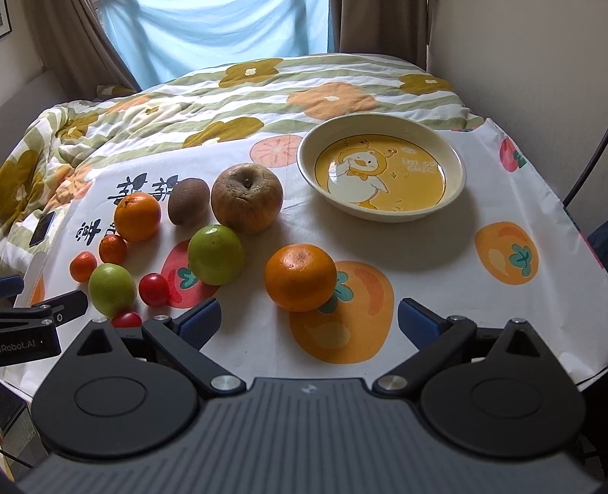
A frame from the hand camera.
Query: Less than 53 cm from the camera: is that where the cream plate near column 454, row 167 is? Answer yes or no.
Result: Yes
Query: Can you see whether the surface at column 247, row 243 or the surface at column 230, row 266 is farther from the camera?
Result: surface at column 247, row 243
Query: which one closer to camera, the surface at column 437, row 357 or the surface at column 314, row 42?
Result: surface at column 437, row 357
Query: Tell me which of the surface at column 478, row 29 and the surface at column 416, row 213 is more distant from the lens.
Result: surface at column 478, row 29
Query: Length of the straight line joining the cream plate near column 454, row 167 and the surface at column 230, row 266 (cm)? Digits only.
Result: 27
